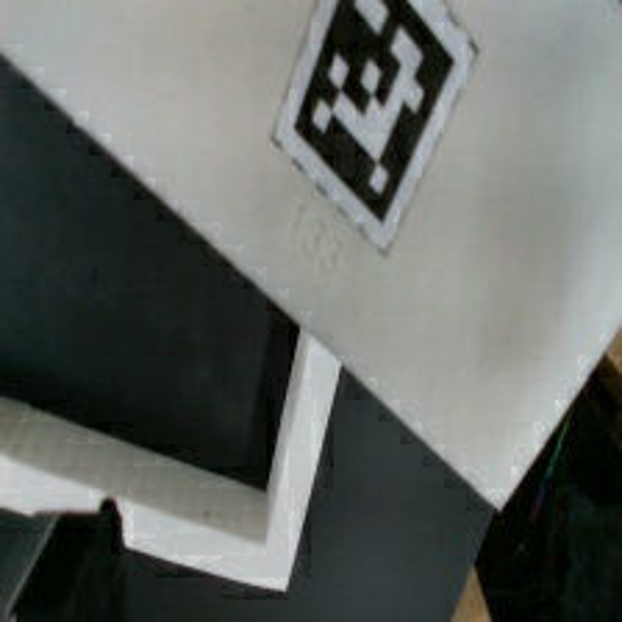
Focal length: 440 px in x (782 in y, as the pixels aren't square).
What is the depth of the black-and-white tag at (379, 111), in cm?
7.2
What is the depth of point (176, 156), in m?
0.076
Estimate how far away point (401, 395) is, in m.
0.094
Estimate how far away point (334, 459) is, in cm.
31.3
